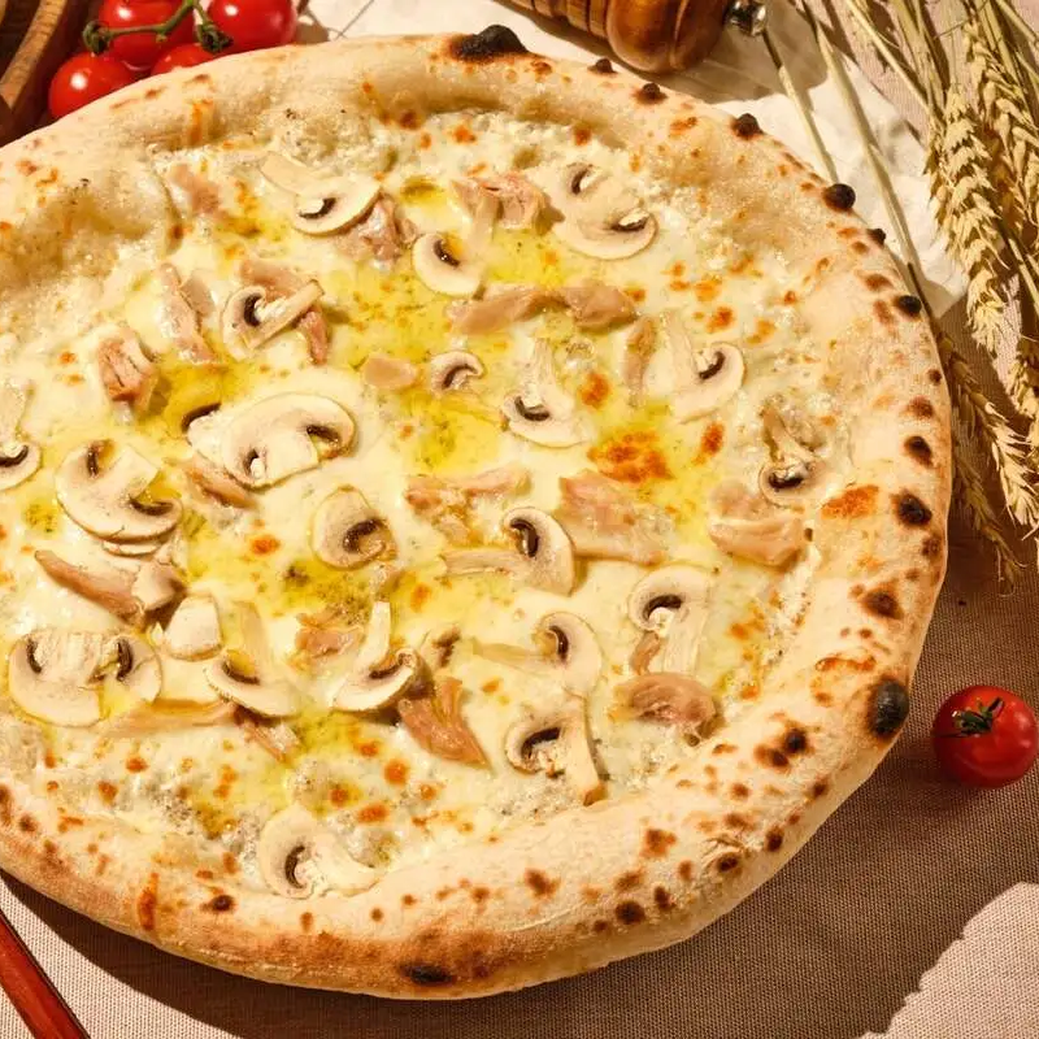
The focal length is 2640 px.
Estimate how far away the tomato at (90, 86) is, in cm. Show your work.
Endpoints: (47, 111), (133, 70)
Real size ≈ 3.0 cm
Size in pixels = √((133 − 47)² + (111 − 70)²) = 95 px
Distance = focal length × real size / size in pixels = 2640 × 3.0 / 95 = 83.4 cm
